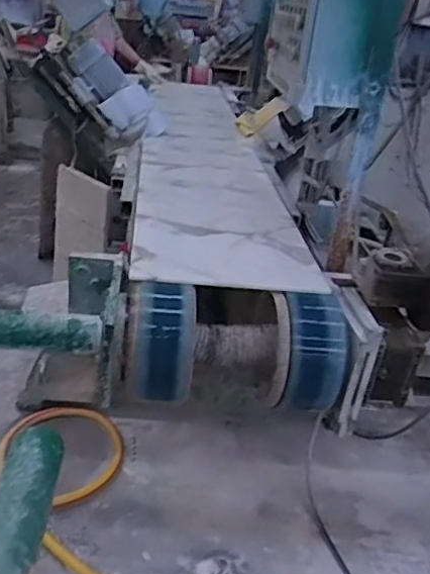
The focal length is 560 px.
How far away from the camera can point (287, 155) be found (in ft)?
7.650

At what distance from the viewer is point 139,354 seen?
1164mm

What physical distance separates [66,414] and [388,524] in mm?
1054

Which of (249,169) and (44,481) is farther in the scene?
(249,169)

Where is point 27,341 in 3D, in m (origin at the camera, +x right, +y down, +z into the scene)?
(-0.409, 0.117, 1.206)

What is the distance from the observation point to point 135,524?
1.556 metres

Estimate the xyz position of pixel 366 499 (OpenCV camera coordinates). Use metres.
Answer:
(0.462, 0.650, 1.769)

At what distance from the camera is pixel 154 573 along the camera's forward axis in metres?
1.437

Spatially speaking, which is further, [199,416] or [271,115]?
[271,115]

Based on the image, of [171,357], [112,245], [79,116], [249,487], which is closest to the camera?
[171,357]

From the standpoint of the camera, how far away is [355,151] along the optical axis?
1.383 metres

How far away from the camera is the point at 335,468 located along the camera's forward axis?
6.011ft

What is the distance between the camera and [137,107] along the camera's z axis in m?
2.238

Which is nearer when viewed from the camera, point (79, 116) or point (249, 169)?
point (249, 169)

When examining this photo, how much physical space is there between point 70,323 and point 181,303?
0.814ft

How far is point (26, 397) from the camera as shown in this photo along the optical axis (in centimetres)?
183.5

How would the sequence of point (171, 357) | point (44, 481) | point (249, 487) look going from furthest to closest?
point (249, 487)
point (171, 357)
point (44, 481)

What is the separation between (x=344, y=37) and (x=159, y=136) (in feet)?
3.737

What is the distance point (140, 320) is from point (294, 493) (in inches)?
33.96

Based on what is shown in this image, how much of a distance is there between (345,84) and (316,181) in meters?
0.531

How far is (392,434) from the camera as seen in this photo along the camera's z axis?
2.077 meters

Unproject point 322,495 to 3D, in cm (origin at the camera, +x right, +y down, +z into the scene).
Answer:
(32.1, 62.6, 172.9)

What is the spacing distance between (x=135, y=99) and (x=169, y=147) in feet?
0.853
